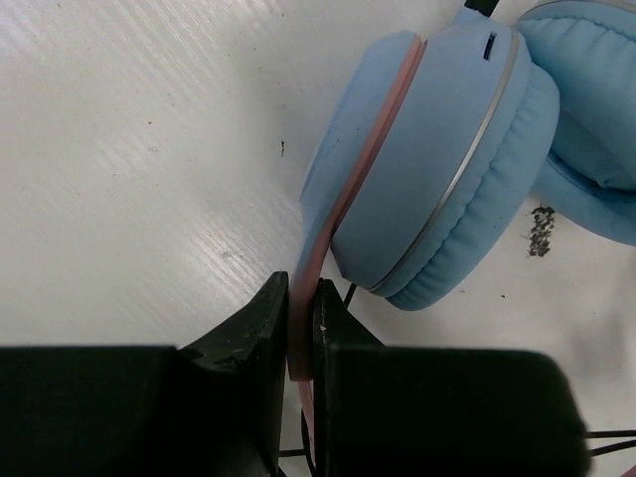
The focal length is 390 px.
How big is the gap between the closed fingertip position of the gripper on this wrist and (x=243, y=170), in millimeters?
55

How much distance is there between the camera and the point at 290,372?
12.7 centimetres

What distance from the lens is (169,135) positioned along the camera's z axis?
15.5 centimetres

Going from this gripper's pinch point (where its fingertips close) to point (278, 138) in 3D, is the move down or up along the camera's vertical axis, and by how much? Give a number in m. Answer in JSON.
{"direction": "up", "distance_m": 0.059}

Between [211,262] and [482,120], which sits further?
[211,262]

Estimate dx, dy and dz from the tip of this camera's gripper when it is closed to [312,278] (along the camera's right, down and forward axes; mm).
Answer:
(4, -6, -31)

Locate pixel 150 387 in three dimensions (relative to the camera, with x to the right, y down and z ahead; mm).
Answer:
(-16, 14, 37)

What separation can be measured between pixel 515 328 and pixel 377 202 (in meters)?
0.16

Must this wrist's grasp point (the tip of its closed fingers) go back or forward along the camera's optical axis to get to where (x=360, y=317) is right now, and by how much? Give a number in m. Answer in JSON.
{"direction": "forward", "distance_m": 0.054}

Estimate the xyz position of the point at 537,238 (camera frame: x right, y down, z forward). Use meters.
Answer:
(0.107, -0.002, 0.189)

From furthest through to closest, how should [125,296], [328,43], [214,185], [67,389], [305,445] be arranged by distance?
[305,445]
[125,296]
[214,185]
[328,43]
[67,389]

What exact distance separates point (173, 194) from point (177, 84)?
45mm

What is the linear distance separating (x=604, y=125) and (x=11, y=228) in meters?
0.23

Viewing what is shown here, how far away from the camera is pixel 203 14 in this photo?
137 millimetres

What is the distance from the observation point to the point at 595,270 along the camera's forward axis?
7.89 inches

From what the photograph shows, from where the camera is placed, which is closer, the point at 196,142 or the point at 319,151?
the point at 319,151

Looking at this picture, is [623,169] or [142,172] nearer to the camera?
[623,169]

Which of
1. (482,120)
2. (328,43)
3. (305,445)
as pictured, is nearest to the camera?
(482,120)

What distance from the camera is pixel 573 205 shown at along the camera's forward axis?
14.2 centimetres

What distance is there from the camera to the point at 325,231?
0.364 ft

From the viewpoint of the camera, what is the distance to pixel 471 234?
0.10 metres

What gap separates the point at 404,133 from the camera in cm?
9.5

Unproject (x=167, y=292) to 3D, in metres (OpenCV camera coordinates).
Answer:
(-0.073, 0.025, 0.189)

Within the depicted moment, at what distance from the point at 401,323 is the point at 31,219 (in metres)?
0.18

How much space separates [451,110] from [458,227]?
2.8 centimetres

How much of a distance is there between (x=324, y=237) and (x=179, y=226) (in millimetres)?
89

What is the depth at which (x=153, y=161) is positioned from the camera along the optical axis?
16.0cm
